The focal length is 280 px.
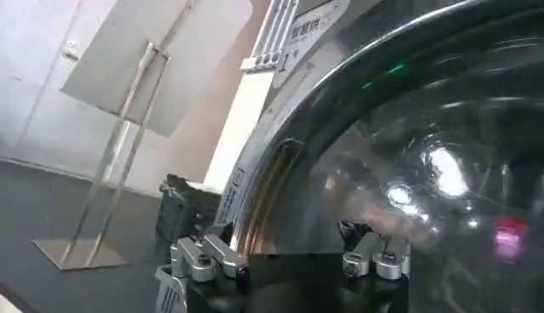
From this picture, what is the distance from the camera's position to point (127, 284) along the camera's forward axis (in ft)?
3.831

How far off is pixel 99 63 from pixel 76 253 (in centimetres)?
88.6

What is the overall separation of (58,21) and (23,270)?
2.562 metres

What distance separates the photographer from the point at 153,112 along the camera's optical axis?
61.69 inches

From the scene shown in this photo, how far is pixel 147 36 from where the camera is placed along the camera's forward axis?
1.330 m

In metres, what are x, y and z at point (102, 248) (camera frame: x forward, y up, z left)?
(1.426, -0.458, 0.893)

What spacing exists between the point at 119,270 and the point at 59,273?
9.19 inches

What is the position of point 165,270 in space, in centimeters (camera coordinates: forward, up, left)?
(87.9, -35.1, 34.7)

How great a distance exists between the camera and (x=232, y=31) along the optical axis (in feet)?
5.506

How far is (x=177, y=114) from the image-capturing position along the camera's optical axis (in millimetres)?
1693

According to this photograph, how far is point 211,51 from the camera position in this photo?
1.638 meters

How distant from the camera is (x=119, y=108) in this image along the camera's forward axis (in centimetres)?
140.3

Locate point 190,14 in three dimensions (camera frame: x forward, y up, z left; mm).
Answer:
(1436, 759, 435)

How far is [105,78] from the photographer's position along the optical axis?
128.7 centimetres

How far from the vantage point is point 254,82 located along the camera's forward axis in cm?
216.8

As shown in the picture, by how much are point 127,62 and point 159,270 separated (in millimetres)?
990

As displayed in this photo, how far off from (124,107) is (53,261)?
74.3cm
